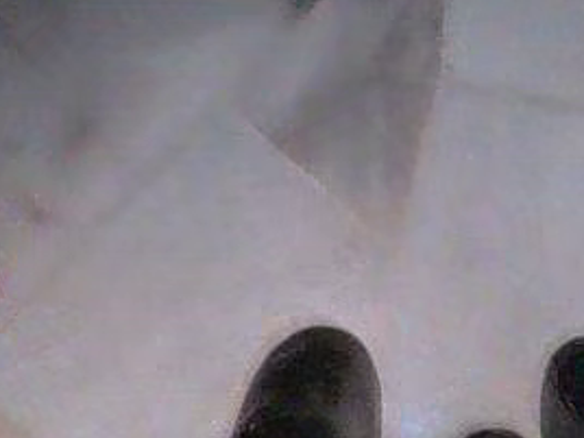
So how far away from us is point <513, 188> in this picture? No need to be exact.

24 inches, roughly.

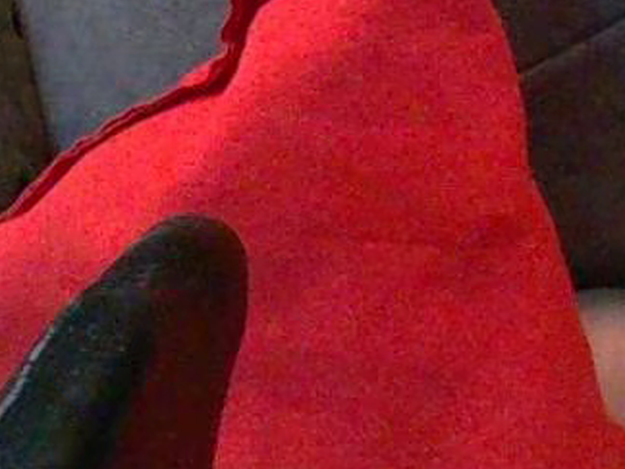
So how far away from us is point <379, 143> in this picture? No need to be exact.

6 inches, roughly.

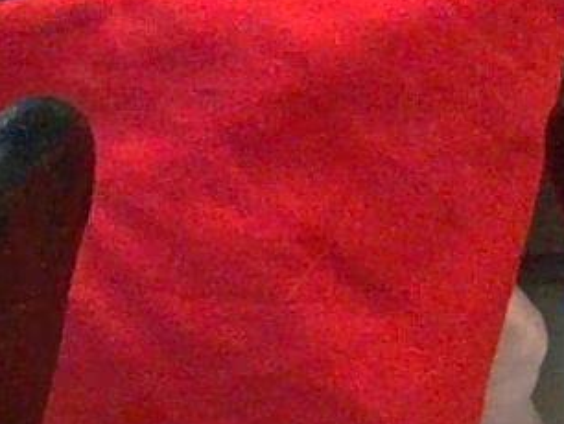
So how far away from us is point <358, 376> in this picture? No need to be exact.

7 inches, roughly.

